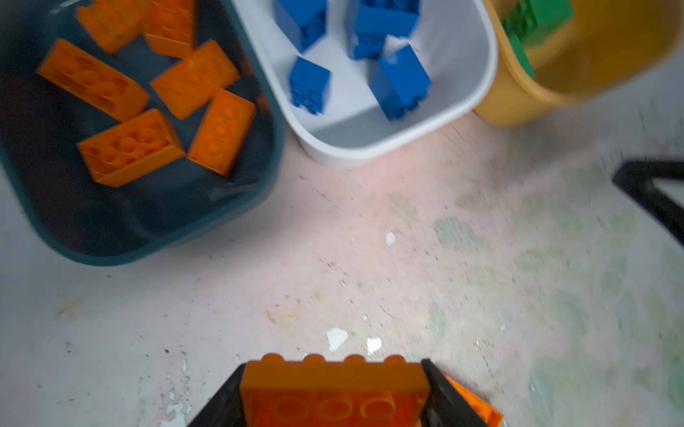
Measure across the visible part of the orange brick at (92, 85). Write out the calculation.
Real size ≈ 3.2 cm
Edge pixels: (84, 100), (105, 64)
Size in the image = sqrt((105 - 84)^2 + (100 - 64)^2) = 42 px
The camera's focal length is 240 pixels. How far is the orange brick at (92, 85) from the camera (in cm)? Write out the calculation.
Depth = focal length * real size / size in the image = 240 * 3.2 / 42 = 18.3 cm
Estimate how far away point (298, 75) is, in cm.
19.6
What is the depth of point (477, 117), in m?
0.241
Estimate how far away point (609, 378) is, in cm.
24.6
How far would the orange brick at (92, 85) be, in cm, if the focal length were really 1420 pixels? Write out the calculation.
Depth = focal length * real size / size in the image = 1420 * 3.2 / 42 = 108.2 cm
